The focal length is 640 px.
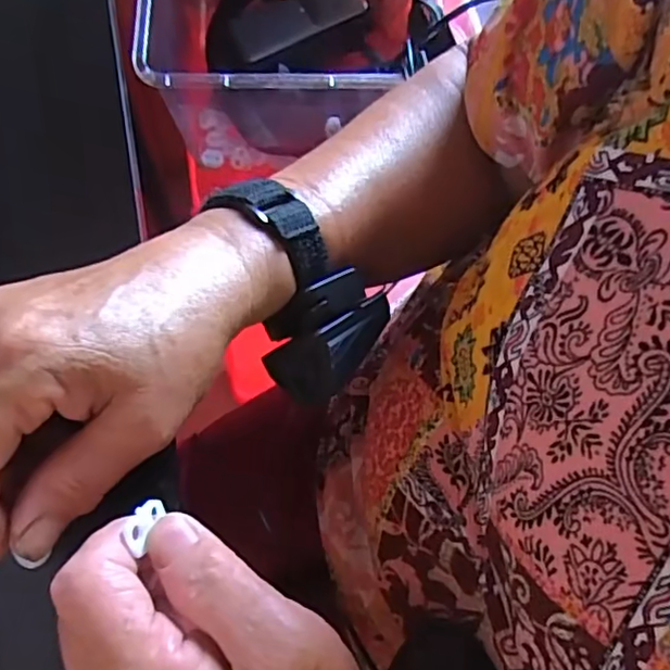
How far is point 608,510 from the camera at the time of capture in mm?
183

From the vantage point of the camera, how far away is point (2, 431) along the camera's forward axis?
189 mm

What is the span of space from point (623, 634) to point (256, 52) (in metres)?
0.589

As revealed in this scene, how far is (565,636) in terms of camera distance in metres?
0.189

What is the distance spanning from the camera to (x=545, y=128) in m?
0.264

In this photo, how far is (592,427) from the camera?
18.9cm

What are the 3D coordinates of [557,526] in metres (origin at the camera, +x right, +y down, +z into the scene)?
(0.067, 0.058, 0.194)

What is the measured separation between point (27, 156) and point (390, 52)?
17.42 inches

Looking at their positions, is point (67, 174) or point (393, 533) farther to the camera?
point (67, 174)

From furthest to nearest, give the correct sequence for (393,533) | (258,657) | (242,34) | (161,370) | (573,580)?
(242,34) → (393,533) → (161,370) → (573,580) → (258,657)

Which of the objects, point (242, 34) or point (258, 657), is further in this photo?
point (242, 34)

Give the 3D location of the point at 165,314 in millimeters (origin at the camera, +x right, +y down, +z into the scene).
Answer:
(-58, -7, 218)

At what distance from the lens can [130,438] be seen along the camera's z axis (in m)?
0.212

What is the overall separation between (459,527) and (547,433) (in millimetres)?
76

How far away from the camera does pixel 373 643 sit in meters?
0.351

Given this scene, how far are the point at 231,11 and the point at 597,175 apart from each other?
523mm

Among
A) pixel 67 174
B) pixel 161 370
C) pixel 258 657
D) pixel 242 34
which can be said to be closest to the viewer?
pixel 258 657

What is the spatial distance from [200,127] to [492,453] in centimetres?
51.4

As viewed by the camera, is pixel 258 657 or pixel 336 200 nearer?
pixel 258 657

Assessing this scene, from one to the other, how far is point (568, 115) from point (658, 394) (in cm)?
12.3

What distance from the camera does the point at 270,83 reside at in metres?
0.494

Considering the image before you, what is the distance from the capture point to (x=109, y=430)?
20.9 centimetres

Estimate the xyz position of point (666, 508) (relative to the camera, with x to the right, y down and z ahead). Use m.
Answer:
(0.087, 0.046, 0.172)
